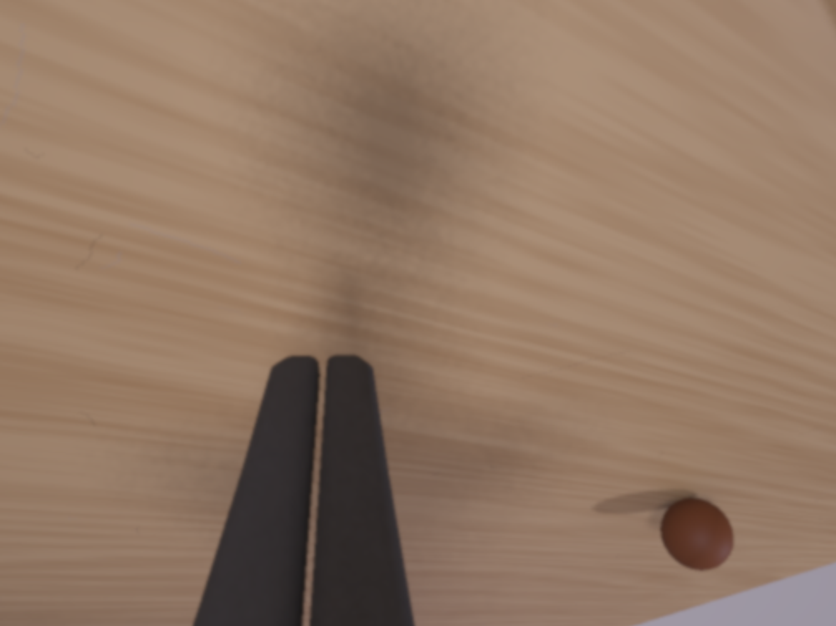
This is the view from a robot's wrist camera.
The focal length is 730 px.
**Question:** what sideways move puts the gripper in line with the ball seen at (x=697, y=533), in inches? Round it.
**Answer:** right by 7

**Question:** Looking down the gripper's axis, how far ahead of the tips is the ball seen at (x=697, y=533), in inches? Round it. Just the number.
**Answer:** 5

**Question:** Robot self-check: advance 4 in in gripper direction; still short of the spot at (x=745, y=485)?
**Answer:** yes

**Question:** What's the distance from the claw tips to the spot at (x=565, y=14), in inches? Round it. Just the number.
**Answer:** 3

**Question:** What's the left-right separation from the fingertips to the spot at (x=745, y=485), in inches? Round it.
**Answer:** right by 9

